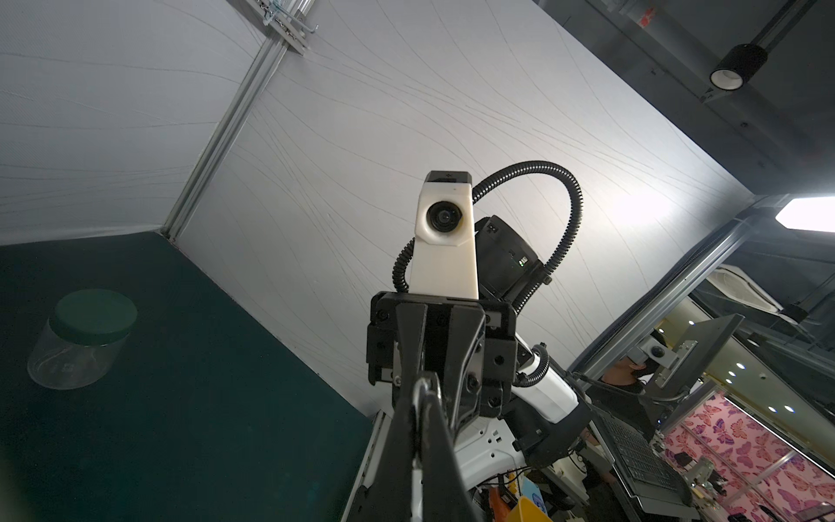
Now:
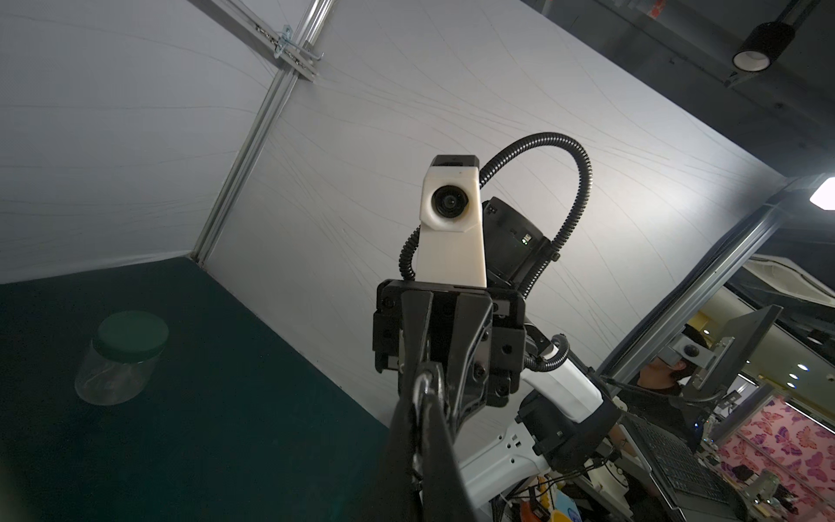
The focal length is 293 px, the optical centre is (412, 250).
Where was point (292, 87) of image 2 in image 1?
[280, 58]
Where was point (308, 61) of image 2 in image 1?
[299, 32]
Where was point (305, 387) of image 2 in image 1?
[282, 373]
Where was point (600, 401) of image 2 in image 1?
[576, 403]
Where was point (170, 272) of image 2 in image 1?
[138, 248]
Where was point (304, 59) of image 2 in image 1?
[295, 30]
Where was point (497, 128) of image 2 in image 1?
[491, 122]
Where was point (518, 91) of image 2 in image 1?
[515, 87]
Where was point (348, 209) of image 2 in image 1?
[334, 193]
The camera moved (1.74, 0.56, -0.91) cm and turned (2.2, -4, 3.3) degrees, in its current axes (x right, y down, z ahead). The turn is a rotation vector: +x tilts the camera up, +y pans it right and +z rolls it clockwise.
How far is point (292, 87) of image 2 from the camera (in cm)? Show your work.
Same point in image 1: (280, 58)
Lens distortion: small, but non-square pixels can throw off triangulation
Depth by eye ~ 75.4 cm
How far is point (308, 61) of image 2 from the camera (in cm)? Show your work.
Same point in image 1: (299, 32)
Lens distortion: small, but non-square pixels can throw off triangulation
Depth by eye ~ 70.9 cm
